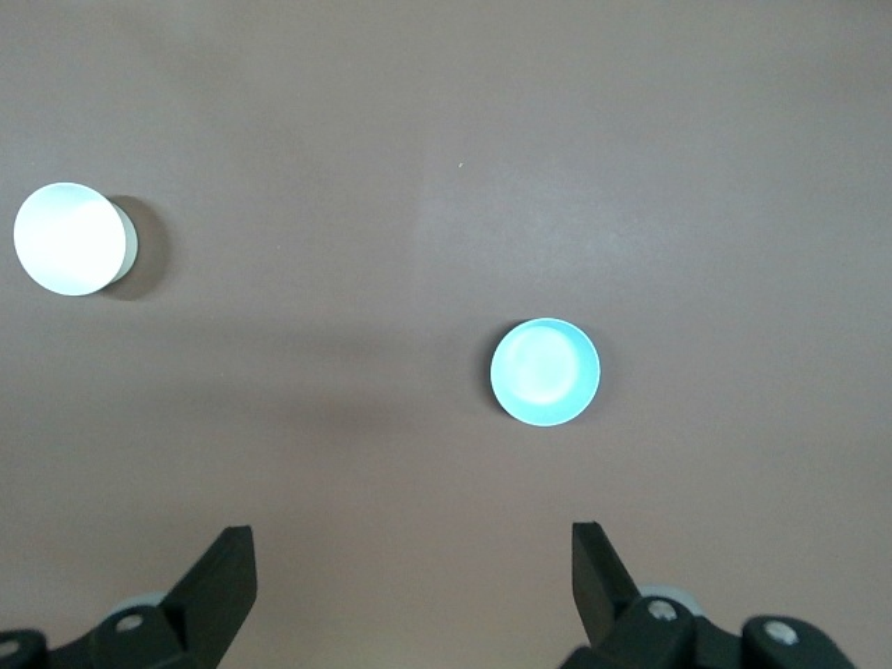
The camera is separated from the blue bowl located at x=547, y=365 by 63cm.
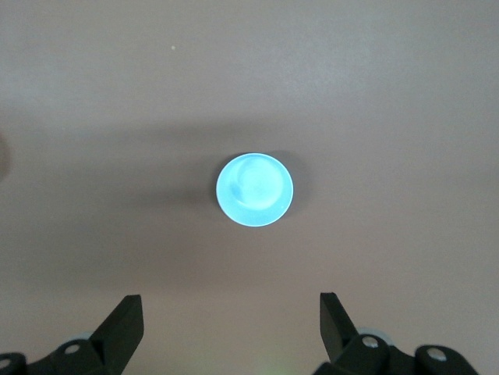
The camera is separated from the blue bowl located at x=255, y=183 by 51cm.
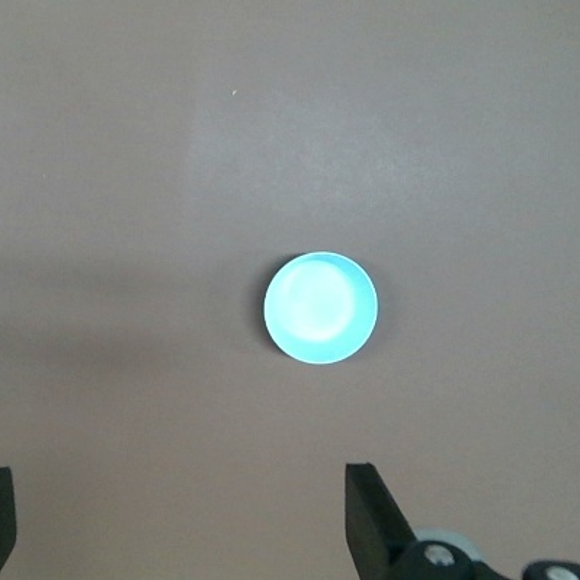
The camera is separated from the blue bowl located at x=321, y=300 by 63cm.
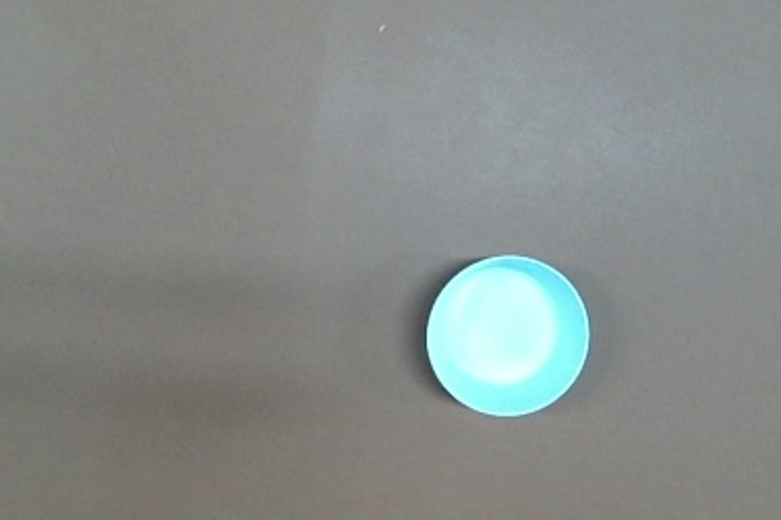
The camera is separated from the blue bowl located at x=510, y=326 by 63cm.
